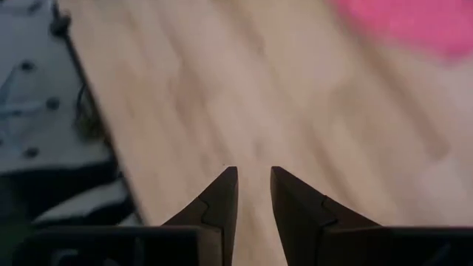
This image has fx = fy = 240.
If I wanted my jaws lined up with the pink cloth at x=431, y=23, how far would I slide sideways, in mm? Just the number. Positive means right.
+252
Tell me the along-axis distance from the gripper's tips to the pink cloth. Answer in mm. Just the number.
255
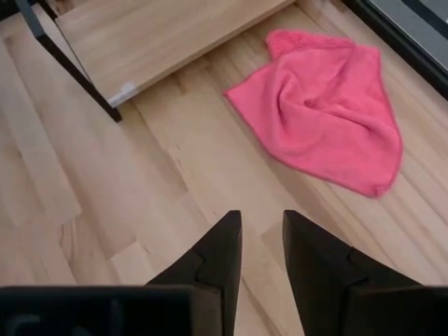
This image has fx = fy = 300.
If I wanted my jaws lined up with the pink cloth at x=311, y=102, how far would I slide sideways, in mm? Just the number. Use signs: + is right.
+94
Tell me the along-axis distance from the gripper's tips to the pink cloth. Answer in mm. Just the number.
346
